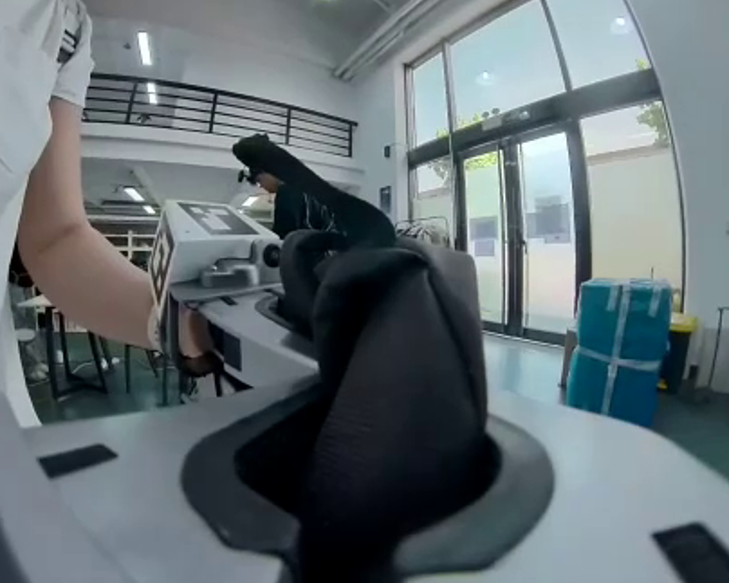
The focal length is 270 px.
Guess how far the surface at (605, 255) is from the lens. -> 2.02 meters
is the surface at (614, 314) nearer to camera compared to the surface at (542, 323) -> Yep
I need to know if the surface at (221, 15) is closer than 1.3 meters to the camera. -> Nope
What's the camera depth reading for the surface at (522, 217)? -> 2.62 meters
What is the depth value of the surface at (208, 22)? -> 2.74 meters
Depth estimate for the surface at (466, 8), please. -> 2.17 meters
